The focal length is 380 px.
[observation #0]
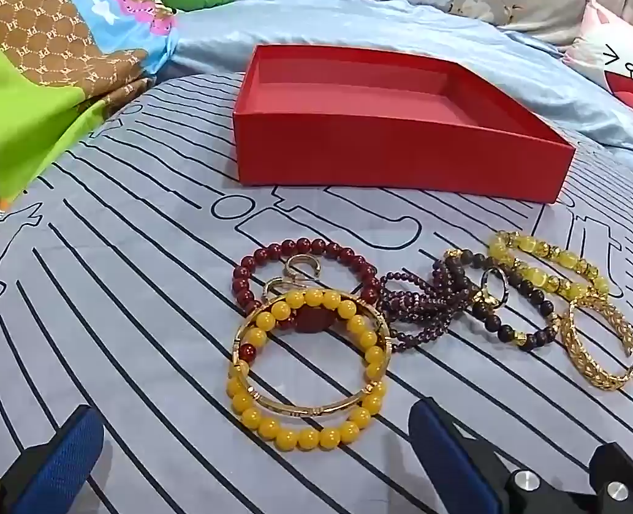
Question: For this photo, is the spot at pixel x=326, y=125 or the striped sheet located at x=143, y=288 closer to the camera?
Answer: striped sheet located at x=143, y=288

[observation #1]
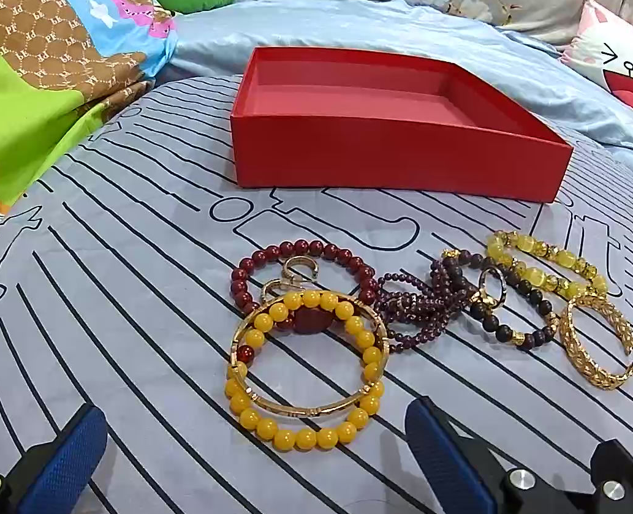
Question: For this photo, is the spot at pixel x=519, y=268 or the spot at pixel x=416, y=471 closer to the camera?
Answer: spot at pixel x=416, y=471

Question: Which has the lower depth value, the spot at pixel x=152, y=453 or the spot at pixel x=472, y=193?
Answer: spot at pixel x=152, y=453

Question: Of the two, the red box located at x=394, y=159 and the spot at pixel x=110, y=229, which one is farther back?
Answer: red box located at x=394, y=159

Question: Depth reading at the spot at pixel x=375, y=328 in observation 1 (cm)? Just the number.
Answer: 15.4

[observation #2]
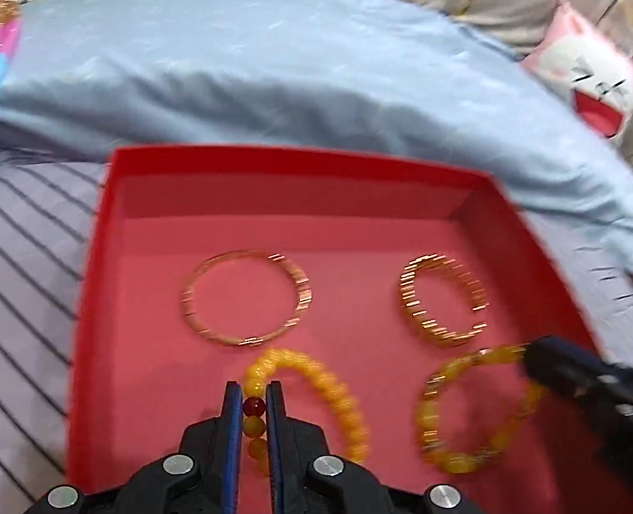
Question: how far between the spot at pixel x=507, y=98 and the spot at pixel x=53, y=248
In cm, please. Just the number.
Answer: 63.6

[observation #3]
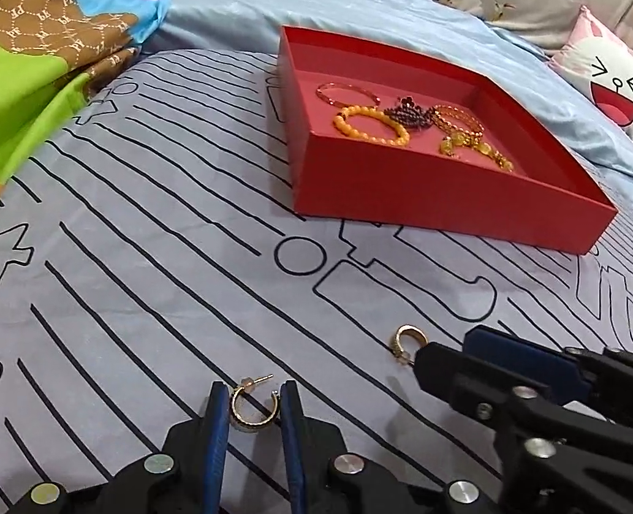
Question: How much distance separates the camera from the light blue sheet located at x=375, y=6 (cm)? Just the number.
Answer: 67.9

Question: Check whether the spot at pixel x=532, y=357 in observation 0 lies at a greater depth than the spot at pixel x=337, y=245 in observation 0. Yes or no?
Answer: No.

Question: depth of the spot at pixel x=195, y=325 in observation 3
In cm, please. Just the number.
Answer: 14.3

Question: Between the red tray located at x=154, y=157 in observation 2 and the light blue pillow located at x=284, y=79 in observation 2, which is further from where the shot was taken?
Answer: light blue pillow

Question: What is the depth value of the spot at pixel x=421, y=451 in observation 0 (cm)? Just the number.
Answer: 10.5

